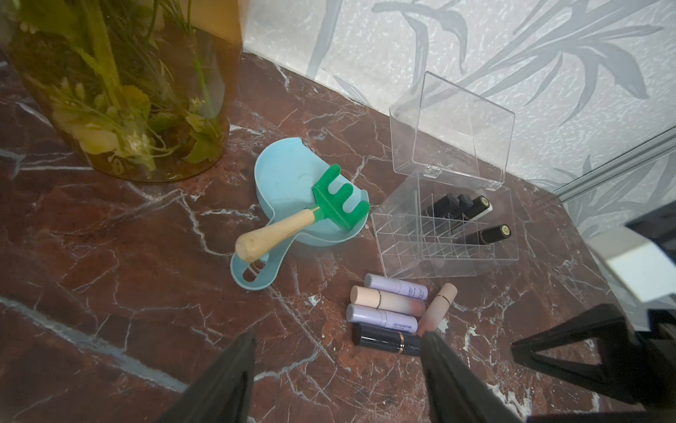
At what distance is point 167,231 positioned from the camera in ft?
0.71

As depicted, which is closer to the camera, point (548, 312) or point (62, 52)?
point (62, 52)

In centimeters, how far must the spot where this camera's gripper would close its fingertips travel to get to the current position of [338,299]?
16.6

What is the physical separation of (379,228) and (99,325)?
0.28m

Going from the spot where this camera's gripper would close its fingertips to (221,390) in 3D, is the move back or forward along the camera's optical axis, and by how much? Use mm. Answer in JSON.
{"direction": "back", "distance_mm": 26}

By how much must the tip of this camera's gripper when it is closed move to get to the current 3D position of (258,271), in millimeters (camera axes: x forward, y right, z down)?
(113, -69, 0)

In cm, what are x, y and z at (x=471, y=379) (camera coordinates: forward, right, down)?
(6.8, 3.9, 4.5)

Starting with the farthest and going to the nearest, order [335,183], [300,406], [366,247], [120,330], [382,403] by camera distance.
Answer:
[335,183] → [366,247] → [382,403] → [300,406] → [120,330]

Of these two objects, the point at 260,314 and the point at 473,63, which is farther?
the point at 473,63

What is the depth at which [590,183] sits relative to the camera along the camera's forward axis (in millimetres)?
669

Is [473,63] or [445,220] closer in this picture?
[445,220]

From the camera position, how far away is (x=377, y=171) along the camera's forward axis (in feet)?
1.27

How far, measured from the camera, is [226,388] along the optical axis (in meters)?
0.07

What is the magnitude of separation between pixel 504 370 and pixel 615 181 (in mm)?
687

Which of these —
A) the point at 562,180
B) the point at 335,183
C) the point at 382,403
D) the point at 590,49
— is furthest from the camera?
the point at 562,180

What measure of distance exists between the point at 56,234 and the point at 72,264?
0.089 feet

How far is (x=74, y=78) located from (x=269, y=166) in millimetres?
166

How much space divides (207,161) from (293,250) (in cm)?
12.9

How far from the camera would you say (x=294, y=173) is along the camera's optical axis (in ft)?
1.01

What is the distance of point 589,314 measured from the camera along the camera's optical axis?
7.27 inches

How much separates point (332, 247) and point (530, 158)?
0.66 metres

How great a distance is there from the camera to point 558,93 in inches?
19.71

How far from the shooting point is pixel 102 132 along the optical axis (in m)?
0.19

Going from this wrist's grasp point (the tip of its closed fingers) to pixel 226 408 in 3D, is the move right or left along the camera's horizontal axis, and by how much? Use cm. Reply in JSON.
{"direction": "left", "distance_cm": 3.5}

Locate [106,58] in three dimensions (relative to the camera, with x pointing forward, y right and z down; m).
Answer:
(0.162, -0.157, -0.098)

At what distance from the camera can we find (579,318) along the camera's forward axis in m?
0.19

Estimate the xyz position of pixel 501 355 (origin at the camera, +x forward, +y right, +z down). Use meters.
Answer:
(0.317, 0.221, 0.182)
